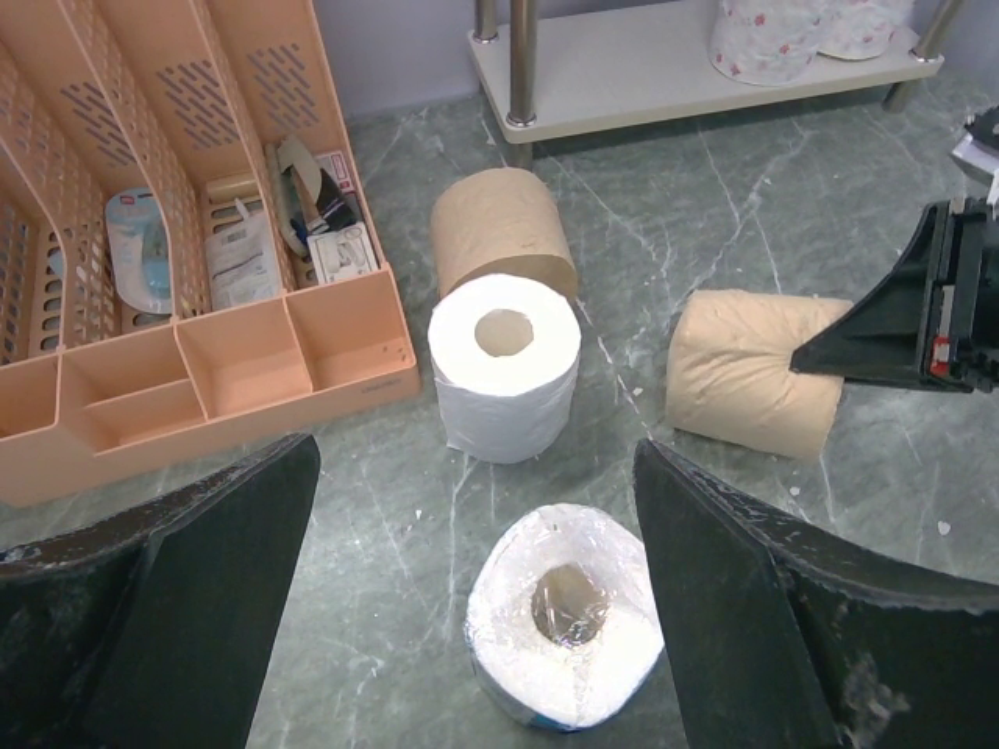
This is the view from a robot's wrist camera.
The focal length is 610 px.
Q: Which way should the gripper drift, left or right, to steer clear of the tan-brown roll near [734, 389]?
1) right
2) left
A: 2) left
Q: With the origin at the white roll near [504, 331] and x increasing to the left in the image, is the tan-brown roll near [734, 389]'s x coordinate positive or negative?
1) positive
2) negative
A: 2) negative
